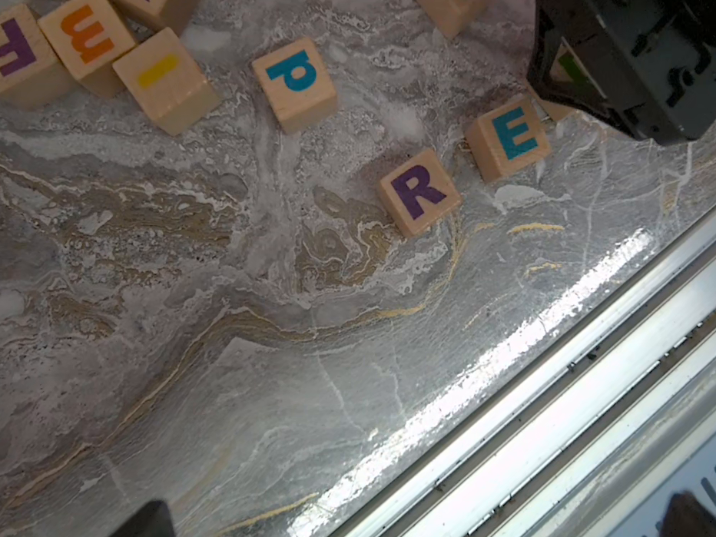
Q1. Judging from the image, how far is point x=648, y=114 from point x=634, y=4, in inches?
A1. About 1.3in

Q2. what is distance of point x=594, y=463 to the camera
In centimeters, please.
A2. About 27.1cm

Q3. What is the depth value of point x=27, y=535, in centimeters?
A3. About 26.6cm

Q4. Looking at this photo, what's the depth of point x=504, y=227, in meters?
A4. About 0.268m

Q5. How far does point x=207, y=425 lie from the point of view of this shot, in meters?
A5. About 0.266m

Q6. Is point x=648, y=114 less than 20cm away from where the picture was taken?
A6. Yes

